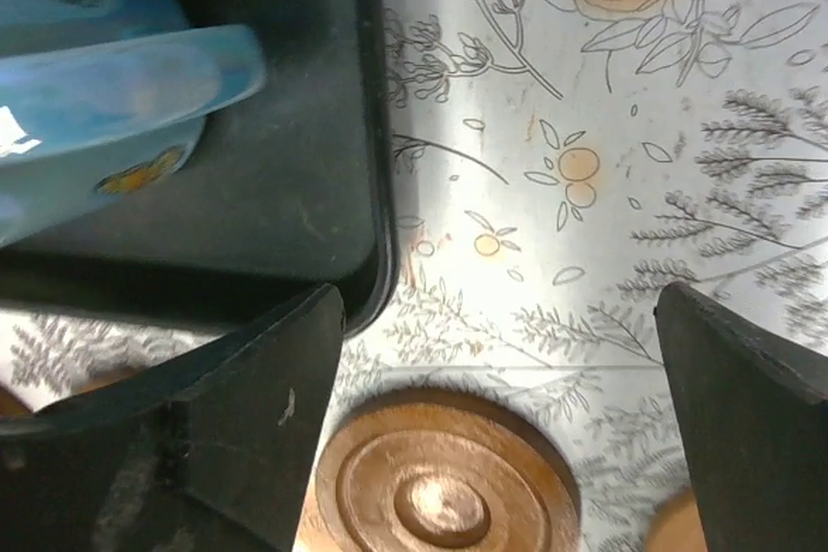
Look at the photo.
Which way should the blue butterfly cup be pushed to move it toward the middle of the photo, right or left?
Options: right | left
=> right
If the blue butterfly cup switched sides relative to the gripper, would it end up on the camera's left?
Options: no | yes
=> no
